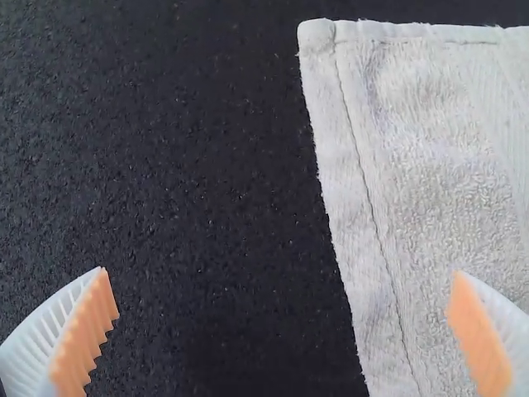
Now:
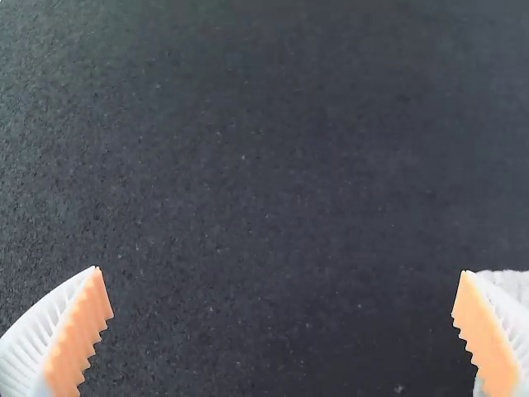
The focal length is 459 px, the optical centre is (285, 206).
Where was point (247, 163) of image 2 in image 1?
[148, 280]
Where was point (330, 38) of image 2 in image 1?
out of view
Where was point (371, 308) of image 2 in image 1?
out of view
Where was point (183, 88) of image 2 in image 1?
[48, 136]
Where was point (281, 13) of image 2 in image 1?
out of view
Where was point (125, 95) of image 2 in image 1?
out of view
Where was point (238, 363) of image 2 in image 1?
out of view
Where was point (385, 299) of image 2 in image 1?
out of view
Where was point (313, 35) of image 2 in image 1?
out of view
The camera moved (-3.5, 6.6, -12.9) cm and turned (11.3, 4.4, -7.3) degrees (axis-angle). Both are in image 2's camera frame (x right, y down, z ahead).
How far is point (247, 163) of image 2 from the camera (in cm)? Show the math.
In image 1: (148, 280)
Lens distortion: too large to triangulate
Depth: about 25.2 cm
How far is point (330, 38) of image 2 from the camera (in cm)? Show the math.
In image 1: out of view, so can't triangulate
Depth: about 32.1 cm
